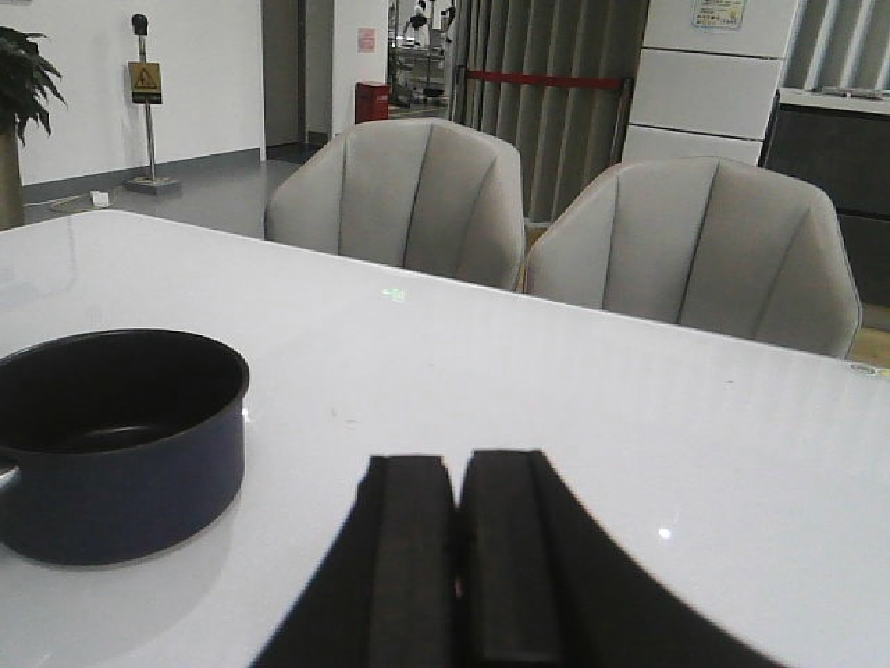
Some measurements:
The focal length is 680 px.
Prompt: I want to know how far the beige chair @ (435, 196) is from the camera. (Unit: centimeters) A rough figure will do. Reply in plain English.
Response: The camera is 127 centimetres from the beige chair @ (435, 196).

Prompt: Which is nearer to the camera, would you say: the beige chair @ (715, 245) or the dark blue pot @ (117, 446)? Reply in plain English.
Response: The dark blue pot, by the look of it.

